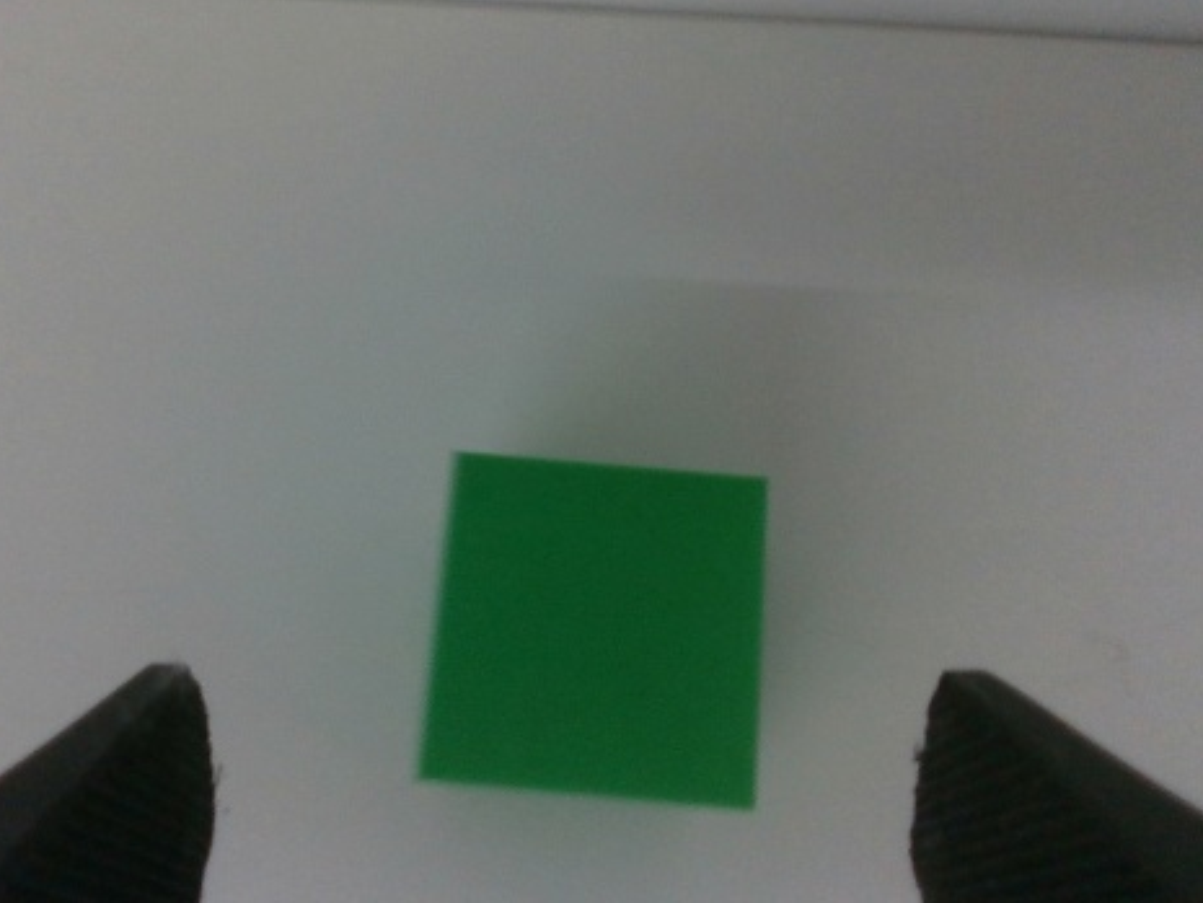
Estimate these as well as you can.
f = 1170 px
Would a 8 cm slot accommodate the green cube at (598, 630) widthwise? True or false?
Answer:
true
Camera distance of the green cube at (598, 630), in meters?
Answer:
0.178
